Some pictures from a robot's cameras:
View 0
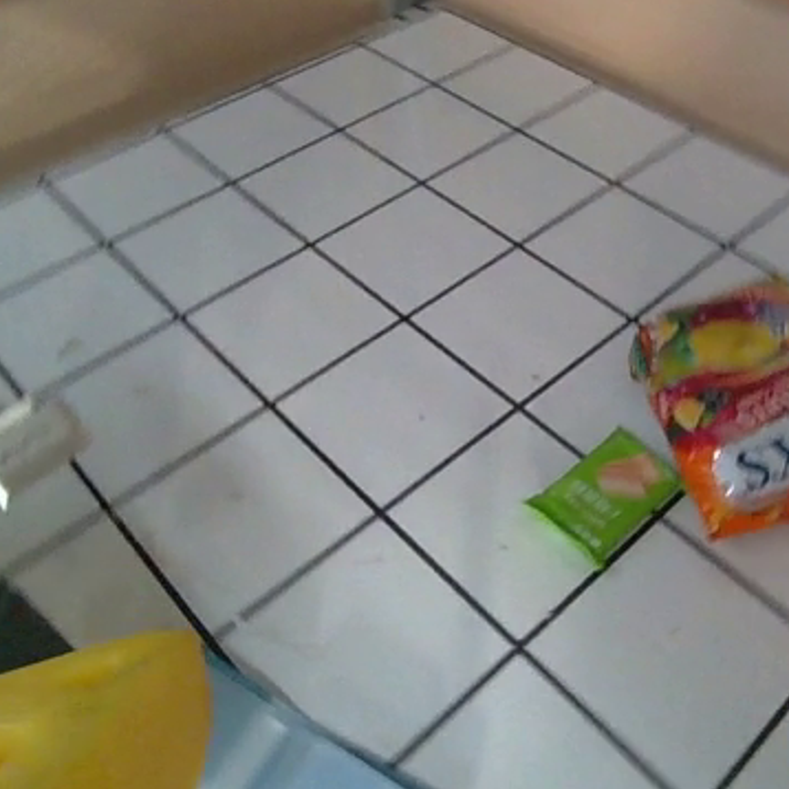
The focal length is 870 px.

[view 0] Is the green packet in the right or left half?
right
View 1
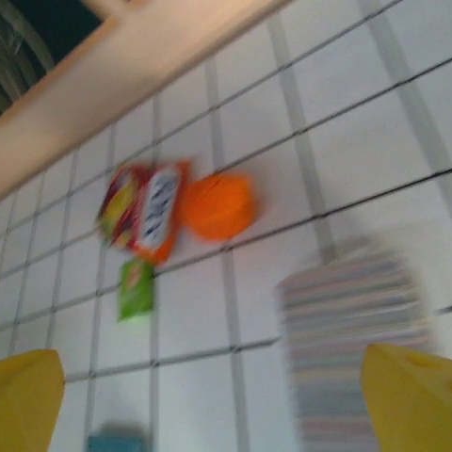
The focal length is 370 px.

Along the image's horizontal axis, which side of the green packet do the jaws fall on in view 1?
right
